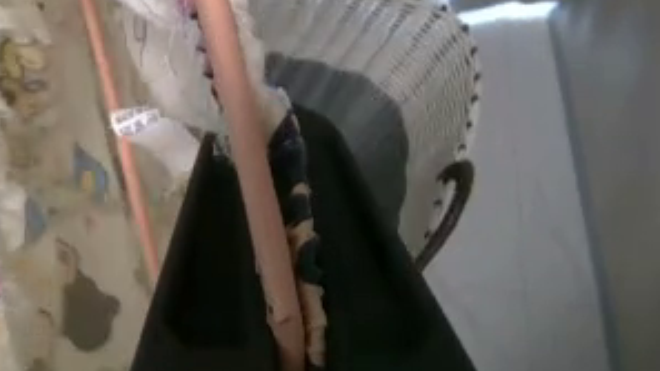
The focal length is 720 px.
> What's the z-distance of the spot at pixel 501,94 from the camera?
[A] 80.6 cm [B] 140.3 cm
[B] 140.3 cm
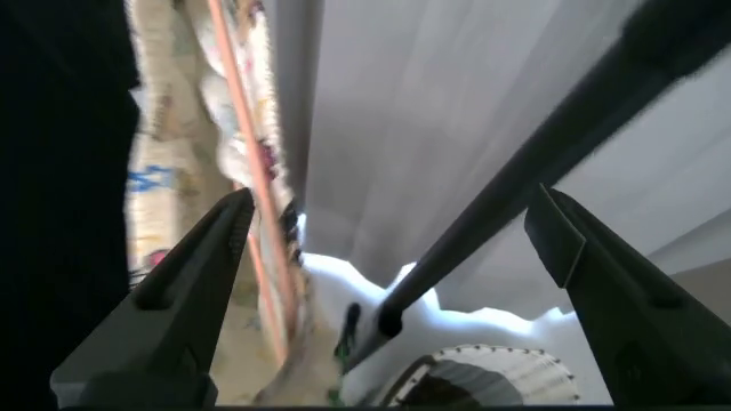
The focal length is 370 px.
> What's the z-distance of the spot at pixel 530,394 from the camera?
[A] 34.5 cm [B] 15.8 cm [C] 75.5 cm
[C] 75.5 cm
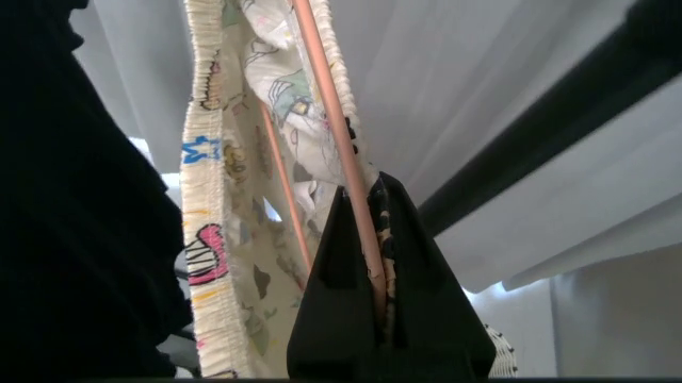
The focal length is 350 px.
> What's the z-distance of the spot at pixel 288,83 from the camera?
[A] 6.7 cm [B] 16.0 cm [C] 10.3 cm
[B] 16.0 cm
